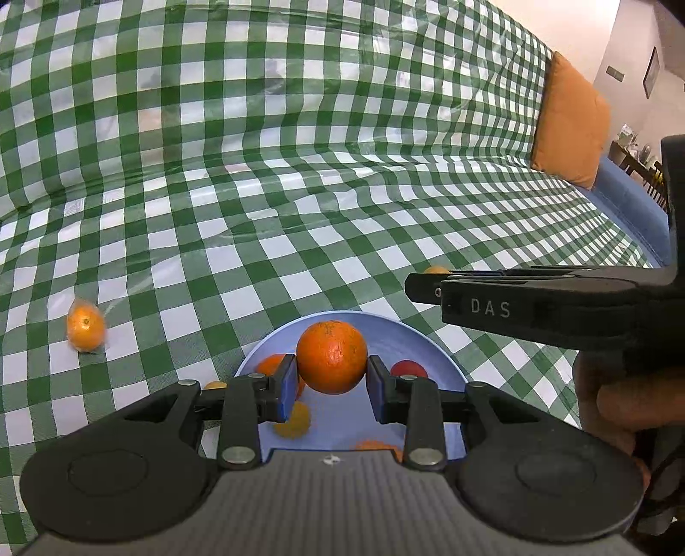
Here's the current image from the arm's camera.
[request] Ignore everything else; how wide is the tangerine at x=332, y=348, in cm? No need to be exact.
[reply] 3 cm
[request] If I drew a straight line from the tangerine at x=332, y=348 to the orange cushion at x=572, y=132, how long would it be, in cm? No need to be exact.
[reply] 113 cm
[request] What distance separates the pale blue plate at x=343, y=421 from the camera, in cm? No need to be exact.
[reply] 23 cm
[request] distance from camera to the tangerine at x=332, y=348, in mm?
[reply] 138 mm
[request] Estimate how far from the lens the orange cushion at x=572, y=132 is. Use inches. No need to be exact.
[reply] 29 in
